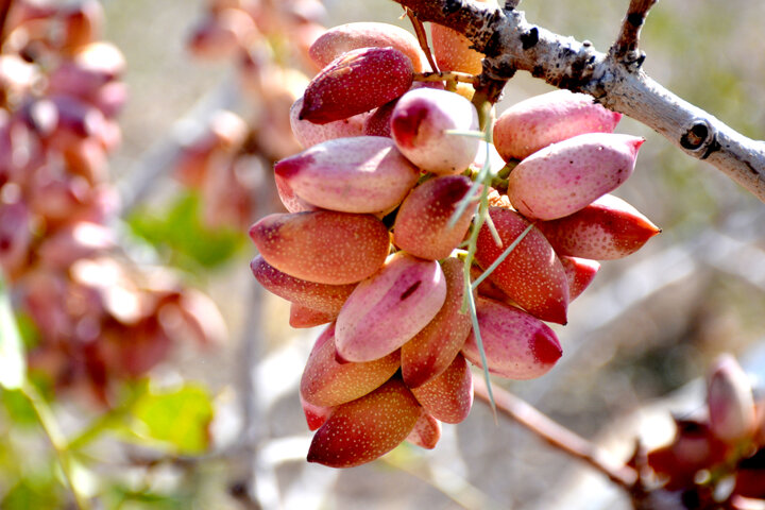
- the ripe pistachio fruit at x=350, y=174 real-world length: 2.1 centimeters
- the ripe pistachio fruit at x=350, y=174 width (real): 1.1 centimeters
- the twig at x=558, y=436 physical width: 0.5 centimeters
